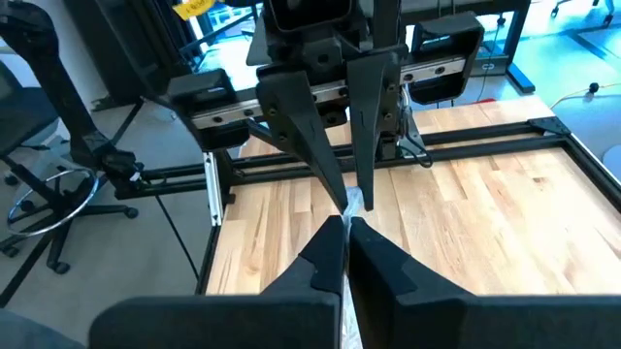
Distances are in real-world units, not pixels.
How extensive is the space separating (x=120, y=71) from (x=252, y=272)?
102.44 inches

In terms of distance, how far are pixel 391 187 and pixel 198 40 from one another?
2.88 m

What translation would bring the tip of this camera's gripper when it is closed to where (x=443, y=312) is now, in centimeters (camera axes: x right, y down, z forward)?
(0.6, -0.1, -6.8)

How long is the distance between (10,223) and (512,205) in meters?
2.30

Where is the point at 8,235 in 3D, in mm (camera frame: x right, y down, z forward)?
(-1682, 326, 1697)

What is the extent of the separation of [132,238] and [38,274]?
1.508ft

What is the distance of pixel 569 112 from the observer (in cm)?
184.7

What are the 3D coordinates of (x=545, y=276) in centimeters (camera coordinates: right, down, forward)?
(35.1, 15.6, 47.6)

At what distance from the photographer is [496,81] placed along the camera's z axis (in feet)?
7.12

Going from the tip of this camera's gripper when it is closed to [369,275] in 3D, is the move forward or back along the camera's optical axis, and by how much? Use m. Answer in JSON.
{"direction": "back", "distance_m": 0.036}

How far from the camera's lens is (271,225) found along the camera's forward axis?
0.62 m

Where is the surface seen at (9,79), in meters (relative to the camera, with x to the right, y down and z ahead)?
(-1.813, -0.568, 1.837)

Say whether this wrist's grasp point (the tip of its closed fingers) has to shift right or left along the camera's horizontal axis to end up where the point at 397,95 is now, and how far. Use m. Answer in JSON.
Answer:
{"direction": "right", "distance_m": 0.037}

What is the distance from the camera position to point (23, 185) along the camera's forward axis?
1945 millimetres

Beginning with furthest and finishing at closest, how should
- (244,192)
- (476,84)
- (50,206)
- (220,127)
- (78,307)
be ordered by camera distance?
(476,84), (50,206), (78,307), (244,192), (220,127)

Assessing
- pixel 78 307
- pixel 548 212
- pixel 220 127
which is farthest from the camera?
pixel 78 307

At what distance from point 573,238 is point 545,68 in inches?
87.75

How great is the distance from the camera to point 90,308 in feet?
4.48

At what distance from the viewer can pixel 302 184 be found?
2.248 ft

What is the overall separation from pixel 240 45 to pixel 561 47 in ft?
9.01

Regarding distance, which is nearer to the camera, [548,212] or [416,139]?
[548,212]

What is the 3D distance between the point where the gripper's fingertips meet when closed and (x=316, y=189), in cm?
56.1

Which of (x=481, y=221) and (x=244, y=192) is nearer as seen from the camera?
(x=481, y=221)

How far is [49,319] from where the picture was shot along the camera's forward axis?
1.36 metres

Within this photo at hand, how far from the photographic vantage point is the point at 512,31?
2153 mm

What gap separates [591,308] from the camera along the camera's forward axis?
35 millimetres

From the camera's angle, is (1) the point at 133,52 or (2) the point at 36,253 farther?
(1) the point at 133,52
